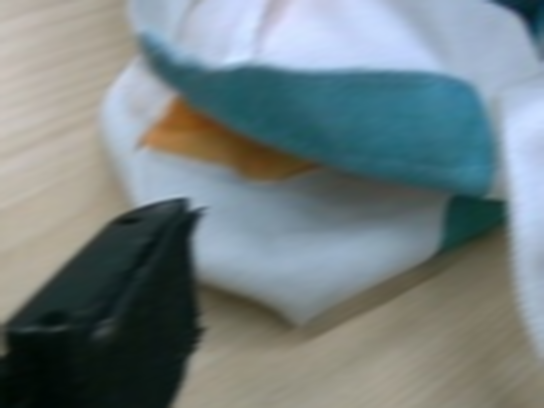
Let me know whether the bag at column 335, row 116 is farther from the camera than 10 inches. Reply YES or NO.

NO.

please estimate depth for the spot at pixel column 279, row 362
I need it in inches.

7.1 inches.

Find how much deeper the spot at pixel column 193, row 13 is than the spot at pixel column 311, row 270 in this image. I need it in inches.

1.5 inches.

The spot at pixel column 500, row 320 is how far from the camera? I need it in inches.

7.4 inches.

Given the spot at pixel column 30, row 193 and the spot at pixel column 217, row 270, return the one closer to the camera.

The spot at pixel column 217, row 270.

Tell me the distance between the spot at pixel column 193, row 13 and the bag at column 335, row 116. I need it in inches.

3.2 inches.

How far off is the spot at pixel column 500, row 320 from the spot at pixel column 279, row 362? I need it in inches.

2.7 inches.

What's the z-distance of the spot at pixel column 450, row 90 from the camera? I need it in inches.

6.2 inches.

